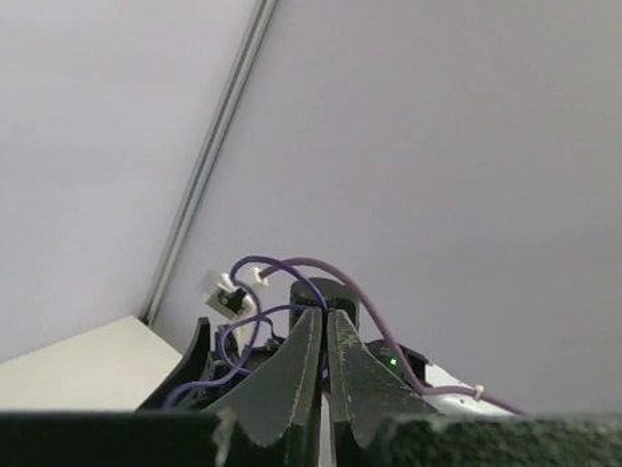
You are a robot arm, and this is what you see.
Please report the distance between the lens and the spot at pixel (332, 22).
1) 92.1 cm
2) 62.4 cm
1
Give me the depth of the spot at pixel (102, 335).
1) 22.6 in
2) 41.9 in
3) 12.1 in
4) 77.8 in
2
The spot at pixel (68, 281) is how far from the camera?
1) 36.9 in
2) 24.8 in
1
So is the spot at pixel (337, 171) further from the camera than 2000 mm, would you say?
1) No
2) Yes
1
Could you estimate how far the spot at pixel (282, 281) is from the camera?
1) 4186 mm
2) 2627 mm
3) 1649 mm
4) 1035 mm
4
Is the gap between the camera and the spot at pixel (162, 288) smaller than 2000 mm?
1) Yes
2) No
1
